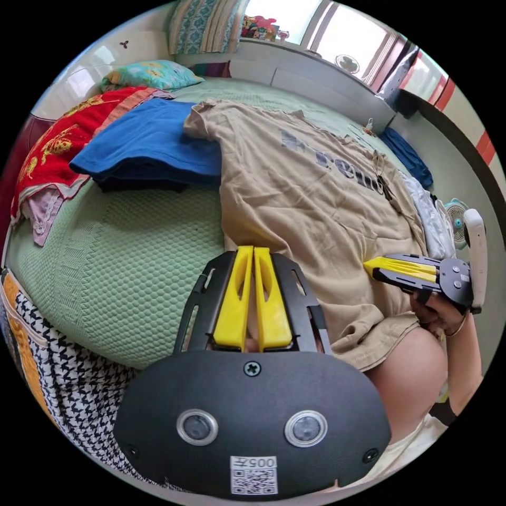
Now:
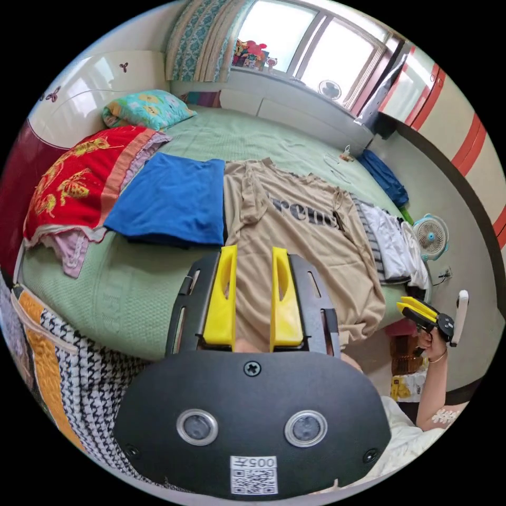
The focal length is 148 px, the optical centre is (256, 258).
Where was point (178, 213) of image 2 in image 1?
[171, 138]
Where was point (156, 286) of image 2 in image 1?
[127, 250]
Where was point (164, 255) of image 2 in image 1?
[145, 202]
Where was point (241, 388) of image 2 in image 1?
on the gripper
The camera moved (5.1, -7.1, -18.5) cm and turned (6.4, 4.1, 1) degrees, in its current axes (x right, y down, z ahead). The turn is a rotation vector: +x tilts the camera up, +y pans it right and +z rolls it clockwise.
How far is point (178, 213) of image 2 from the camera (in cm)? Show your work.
Same point in image 1: (171, 138)
Lens distortion: too large to triangulate
Depth ≈ 40.1 cm
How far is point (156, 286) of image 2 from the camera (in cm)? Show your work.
Same point in image 1: (127, 250)
Lens distortion: too large to triangulate
Depth ≈ 36.6 cm
